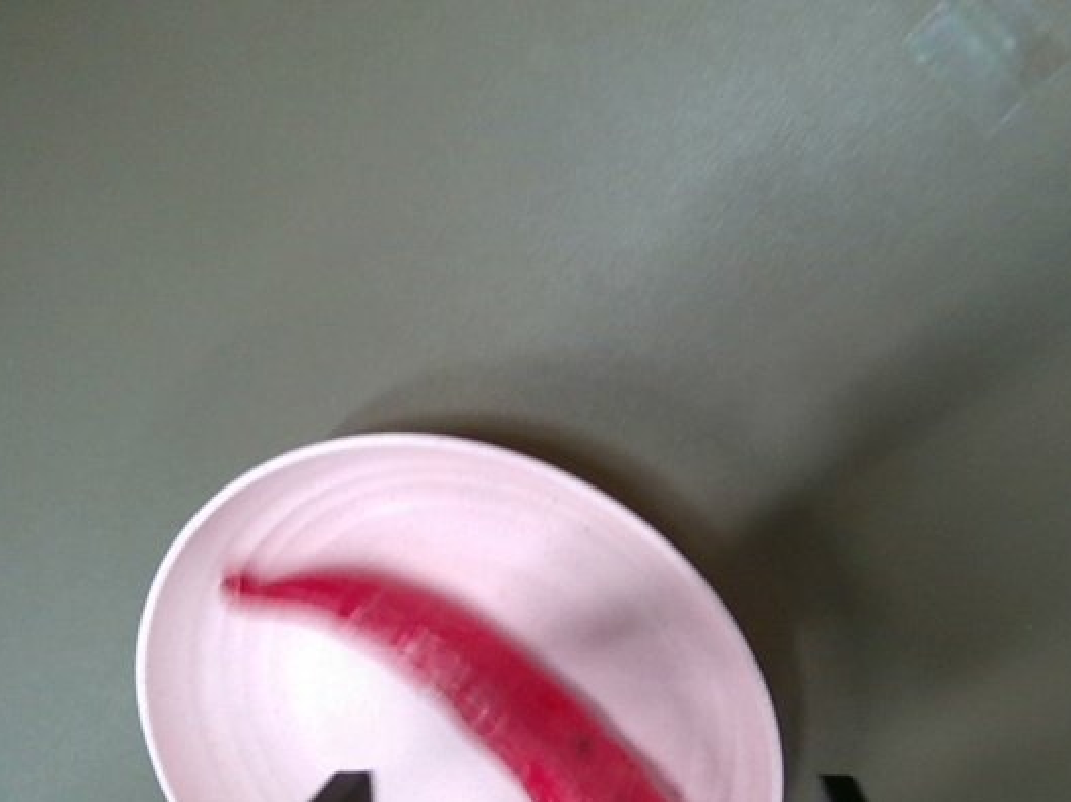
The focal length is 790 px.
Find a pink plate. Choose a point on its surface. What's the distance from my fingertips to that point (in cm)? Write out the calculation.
Where the fingertips would meet: at (598, 795), depth: about 16.4 cm
Pink plate: at (259, 703), depth: about 25.7 cm
Ahead = object depth - fingertip depth = 25.7 - 16.4 = 9.3 cm
Right of the fingertips: about -11.7 cm
Down from the fingertips: about 0.5 cm
Distance = sqrt(ahead^2 + right^2 + down^2) = sqrt(9.3^2 + (-11.7)^2 + 0.5^2) = 15.0 cm
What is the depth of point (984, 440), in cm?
20.5
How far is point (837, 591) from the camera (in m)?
0.224
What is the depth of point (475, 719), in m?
0.228
